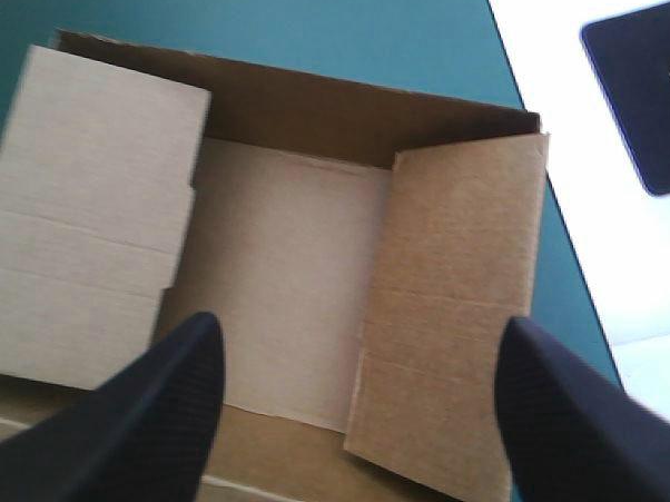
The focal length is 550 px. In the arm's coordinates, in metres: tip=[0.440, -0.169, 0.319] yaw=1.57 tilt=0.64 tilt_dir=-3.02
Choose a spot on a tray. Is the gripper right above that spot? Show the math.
Tray: pixel (650, 99)
Going straight down, the gripper lands at: (389, 360)
Offset right in the image ≈ 0.207 m
Offset up in the image ≈ 0.204 m
Image right, in the arm's axes = (cos(yaw), sin(yaw)) = (cos(1.57), sin(1.57)) = (0.001, 1.000)
Image up, in the arm's axes = (-sin(yaw), cos(yaw)) = (-1.000, 0.001)
Move = offset right × image right + offset up × image up = 0.207 × (0.001, 1.000) + 0.204 × (-1.000, 0.001) = (-0.204, 0.207) m
Goal = tip + move = (0.440, -0.169) + (-0.204, 0.207) = (0.236, 0.038) m
Distance to move = √((-0.204)² + 0.207²) = 0.291 m
Lined up (within 0.02 m)? 0.291 ≥ 0.02, so no
